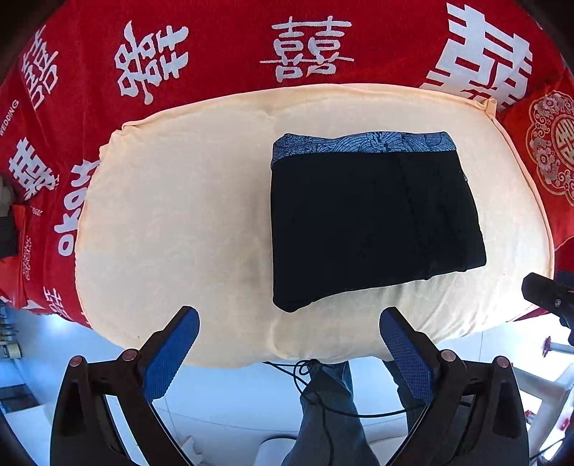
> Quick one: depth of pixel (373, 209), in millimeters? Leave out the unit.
234
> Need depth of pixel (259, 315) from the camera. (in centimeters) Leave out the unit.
29
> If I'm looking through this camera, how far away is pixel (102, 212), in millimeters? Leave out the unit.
331
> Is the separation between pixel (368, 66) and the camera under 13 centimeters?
no
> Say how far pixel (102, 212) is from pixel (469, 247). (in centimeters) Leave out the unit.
62
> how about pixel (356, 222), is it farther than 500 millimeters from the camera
no
